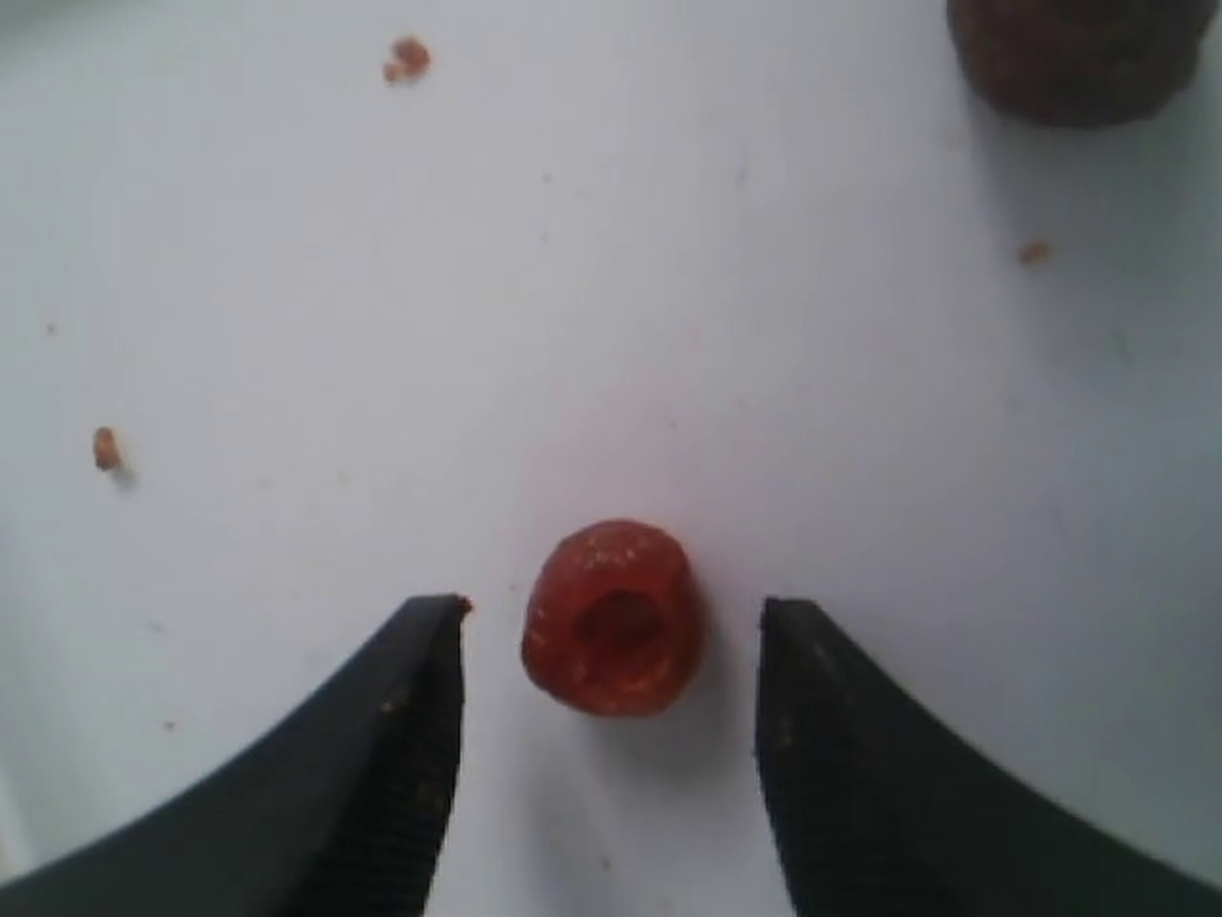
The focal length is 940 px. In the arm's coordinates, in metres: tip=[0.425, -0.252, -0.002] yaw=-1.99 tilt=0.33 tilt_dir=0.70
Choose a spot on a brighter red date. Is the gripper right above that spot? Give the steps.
Brighter red date: pixel (613, 618)
Spot straight below the gripper: (622, 663)
Gap right in the image: about -0.001 m
Gap up in the image: about 0.005 m
Image right, in the arm's axes = (cos(yaw), sin(yaw)) = (cos(-1.99), sin(-1.99)) = (-0.407, -0.913)
Image up, in the arm's axes = (-sin(yaw), cos(yaw)) = (0.913, -0.407)
Move = gap right * image right + gap up * image up = -0.001 * (-0.407, -0.913) + 0.005 * (0.913, -0.407) = (0.005, -0.001) m
Goal = tip + move = (0.425, -0.252) + (0.005, -0.001) = (0.430, -0.253) m
Length of the move = sqrt(0.005^2 + (-0.001)^2) = 0.005 m
Lined up (within 0.02 m)? 0.005 < 0.02, so yes
